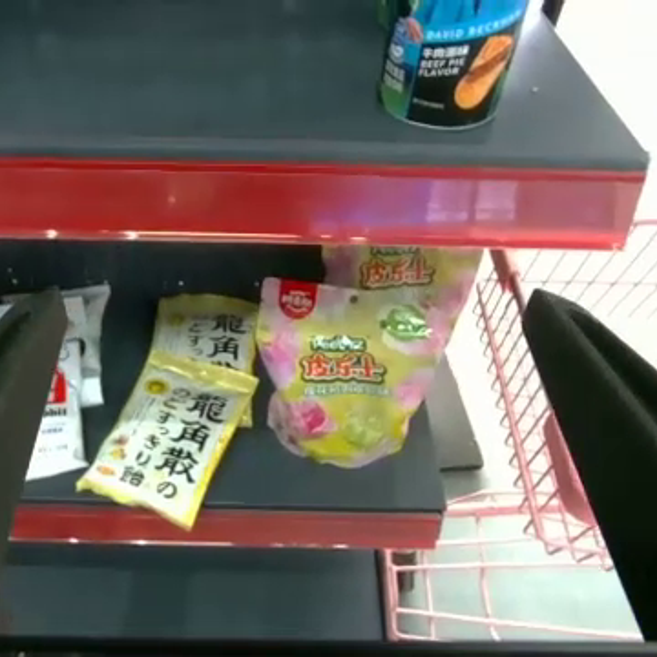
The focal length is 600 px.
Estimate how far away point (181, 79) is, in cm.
35.1
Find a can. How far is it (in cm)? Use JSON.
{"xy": [453, 39], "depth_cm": 28.3}
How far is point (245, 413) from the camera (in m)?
0.680
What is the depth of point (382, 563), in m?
0.951
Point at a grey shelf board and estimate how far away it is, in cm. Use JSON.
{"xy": [208, 81], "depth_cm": 34.9}
